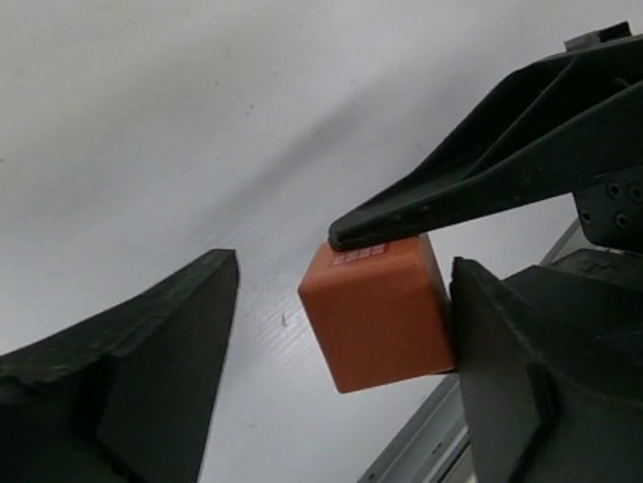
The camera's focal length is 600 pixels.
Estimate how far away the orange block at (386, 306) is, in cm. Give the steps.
Physical size ≈ 3.2 cm
Opposite edges: (310, 323), (445, 294)
Apparent size = √((445 - 310)² + (323 - 294)²) = 138 px
Depth = focal length · physical size / apparent size = 600 · 3.2 / 138 = 13.9 cm
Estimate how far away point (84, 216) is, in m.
0.284
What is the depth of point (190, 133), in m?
0.316
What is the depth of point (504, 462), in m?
0.089
